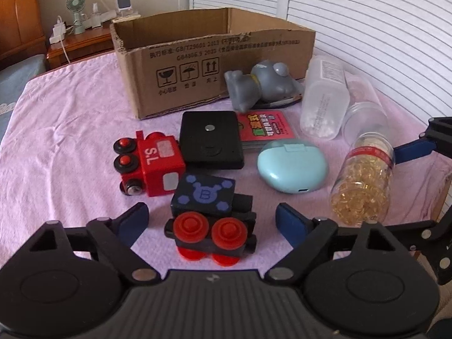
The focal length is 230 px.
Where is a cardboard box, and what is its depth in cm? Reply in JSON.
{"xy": [174, 57], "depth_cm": 20.6}
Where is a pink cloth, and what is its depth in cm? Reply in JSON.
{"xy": [53, 170], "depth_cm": 18.3}
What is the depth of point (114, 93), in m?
0.284
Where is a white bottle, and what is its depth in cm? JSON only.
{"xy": [327, 98], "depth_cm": 19.0}
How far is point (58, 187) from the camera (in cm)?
16.9
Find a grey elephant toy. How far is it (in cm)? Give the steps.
Pixel: (269, 82)
Endpoints: (257, 63), (269, 102)
Size in the image = √((269 - 257)² + (102 - 63)²) = 41 px
True size ≈ 4.2 cm
Depth = focal length × true size / size in the image = 230 × 4.2 / 41 = 23.6 cm
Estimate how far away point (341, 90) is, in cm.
17.9
